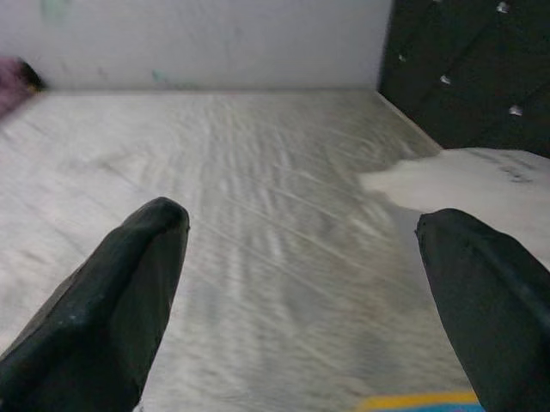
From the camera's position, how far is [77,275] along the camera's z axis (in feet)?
0.207

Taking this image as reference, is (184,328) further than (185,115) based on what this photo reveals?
No

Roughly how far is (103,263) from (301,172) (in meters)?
0.794

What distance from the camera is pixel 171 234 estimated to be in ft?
0.281

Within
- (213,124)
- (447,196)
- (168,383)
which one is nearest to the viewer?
(168,383)

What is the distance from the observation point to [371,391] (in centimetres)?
42.9

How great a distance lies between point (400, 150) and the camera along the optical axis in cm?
95.4

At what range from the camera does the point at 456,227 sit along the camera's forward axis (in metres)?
0.086

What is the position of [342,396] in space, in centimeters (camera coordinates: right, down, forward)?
(8.2, 23.1, 42.3)

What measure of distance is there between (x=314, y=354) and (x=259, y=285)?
0.456 feet

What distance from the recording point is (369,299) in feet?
1.790

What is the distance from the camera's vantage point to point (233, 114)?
3.689ft

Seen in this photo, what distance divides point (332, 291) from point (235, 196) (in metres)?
0.309

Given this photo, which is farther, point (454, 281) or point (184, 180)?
point (184, 180)

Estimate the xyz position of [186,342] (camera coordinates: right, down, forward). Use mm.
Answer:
(-118, 187, 473)

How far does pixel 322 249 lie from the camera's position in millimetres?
633

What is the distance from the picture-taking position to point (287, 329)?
49.6cm

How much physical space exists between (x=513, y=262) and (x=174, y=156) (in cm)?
88.3

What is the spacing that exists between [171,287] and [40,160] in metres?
0.951

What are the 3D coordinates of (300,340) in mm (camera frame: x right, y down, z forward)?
(36, 187, 482)

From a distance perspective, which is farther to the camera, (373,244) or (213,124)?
(213,124)

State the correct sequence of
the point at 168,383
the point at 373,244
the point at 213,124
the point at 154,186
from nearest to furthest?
the point at 168,383 < the point at 373,244 < the point at 154,186 < the point at 213,124

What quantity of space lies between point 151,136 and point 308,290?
0.669 metres
